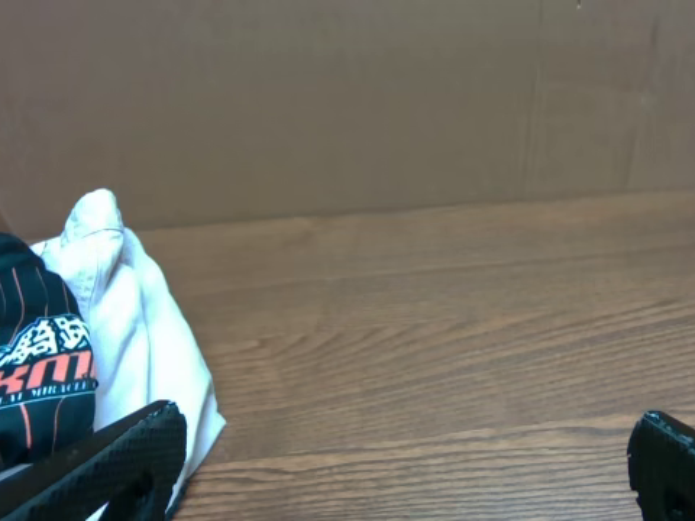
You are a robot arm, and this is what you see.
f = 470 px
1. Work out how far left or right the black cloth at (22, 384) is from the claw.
18.3 centimeters to the left
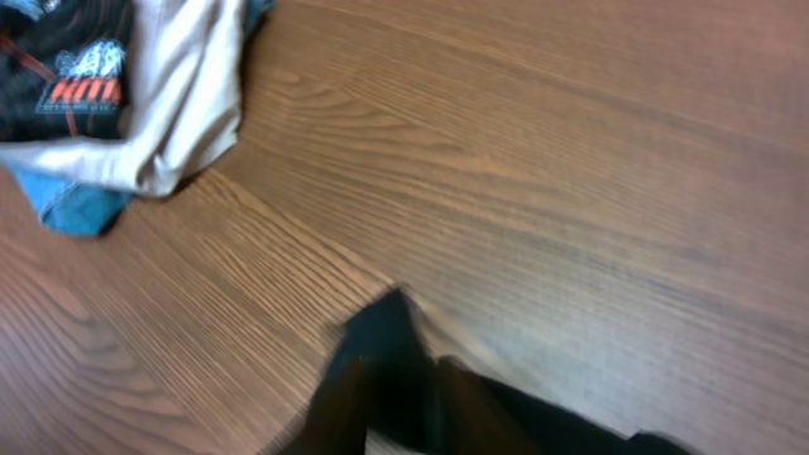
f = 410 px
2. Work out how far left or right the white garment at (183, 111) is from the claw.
19.5 centimeters to the left
